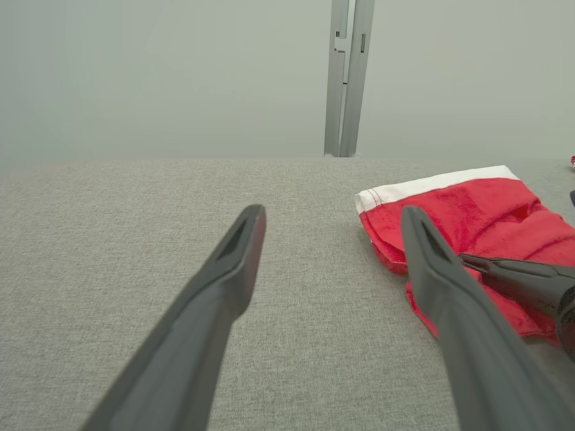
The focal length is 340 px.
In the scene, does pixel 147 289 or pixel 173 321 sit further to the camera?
pixel 147 289

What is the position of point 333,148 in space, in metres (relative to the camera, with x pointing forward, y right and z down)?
(0.775, 0.109, -0.158)

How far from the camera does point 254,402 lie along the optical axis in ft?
0.650

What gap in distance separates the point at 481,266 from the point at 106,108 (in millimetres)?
758

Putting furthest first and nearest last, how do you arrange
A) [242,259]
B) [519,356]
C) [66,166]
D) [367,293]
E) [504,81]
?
[504,81] > [66,166] > [367,293] > [242,259] > [519,356]

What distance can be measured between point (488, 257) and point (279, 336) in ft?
0.546

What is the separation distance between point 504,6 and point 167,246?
754 millimetres

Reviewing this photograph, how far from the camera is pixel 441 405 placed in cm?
19.1

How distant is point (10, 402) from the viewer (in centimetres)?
20.2

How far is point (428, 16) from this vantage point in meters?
0.615

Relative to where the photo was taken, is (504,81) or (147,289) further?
(504,81)

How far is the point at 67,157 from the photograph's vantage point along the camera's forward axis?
0.780 m

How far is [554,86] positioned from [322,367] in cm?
85.2

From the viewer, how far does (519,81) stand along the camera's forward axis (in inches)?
27.00

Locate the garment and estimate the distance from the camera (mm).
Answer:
(485, 217), 264 mm

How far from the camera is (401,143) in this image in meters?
0.771

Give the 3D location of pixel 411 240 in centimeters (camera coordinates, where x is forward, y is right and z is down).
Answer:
(9.7, 3.7, 0.7)

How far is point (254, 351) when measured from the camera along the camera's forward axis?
221 millimetres
